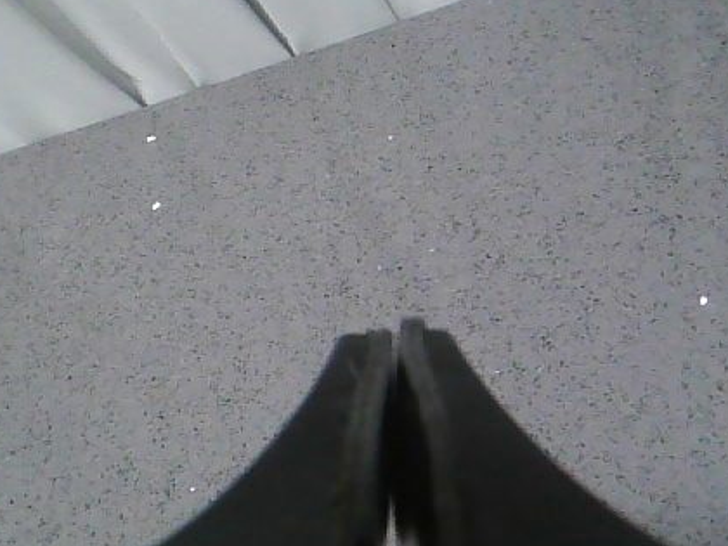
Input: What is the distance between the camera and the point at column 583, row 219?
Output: Approximately 0.488 m
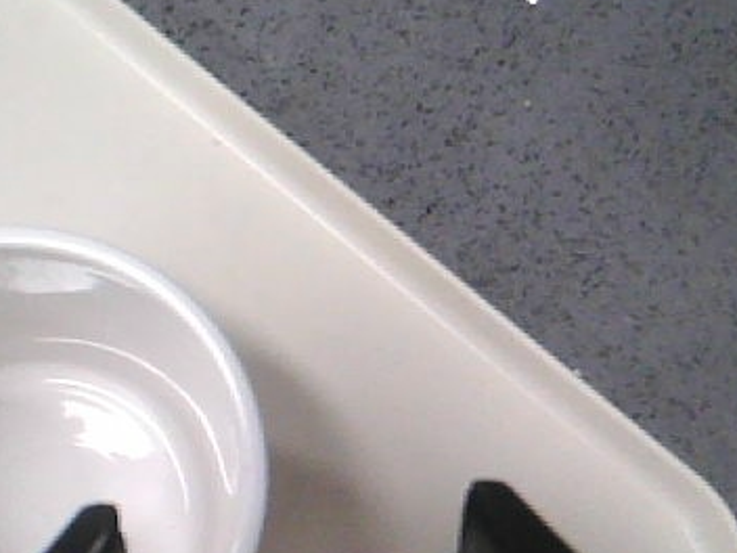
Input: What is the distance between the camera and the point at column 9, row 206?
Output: Approximately 0.288 m
